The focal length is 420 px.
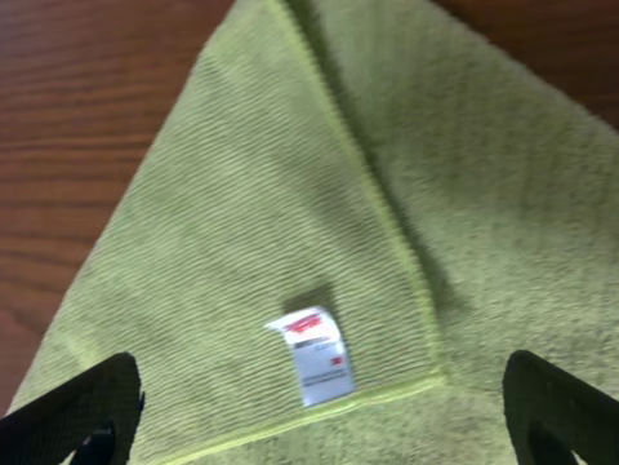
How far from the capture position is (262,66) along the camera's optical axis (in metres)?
0.16

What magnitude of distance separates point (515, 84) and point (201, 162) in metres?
0.12

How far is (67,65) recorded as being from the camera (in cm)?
18.8

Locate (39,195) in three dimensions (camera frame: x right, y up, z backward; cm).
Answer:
(-12.7, 1.7, -19.8)

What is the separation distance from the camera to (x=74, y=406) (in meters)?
0.07

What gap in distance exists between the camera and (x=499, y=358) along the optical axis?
0.15 metres

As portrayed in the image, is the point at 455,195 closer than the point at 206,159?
Yes

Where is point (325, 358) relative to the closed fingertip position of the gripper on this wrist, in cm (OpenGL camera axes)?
(0.5, -1.5, -7.1)

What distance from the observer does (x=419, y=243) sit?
0.15m

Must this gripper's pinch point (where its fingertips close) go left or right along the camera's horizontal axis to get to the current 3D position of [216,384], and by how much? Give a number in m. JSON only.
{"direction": "left", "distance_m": 0.042}

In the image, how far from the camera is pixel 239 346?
0.581ft

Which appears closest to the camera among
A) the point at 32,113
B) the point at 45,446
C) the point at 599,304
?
the point at 45,446

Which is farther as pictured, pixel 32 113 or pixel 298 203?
pixel 32 113

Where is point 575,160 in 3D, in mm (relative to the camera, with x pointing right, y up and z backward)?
(90, 24, -138)

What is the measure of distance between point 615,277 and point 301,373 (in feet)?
0.39

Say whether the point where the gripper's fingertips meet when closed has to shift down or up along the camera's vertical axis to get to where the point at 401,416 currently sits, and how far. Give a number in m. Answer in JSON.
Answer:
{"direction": "down", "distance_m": 0.037}

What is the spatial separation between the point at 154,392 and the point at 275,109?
0.446ft

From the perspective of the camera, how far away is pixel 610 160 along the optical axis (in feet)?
0.44

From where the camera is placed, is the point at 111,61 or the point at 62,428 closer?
the point at 62,428

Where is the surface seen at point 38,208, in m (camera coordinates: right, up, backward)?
(-0.129, 0.011, -0.199)

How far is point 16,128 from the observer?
0.652 feet

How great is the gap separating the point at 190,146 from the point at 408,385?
5.10 inches

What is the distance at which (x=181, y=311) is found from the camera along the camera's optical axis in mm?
183

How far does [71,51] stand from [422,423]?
0.22m

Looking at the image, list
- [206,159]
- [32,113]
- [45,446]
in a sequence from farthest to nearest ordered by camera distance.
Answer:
[32,113]
[206,159]
[45,446]

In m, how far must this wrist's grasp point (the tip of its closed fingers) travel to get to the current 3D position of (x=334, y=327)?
0.07

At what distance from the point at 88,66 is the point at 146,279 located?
0.10m
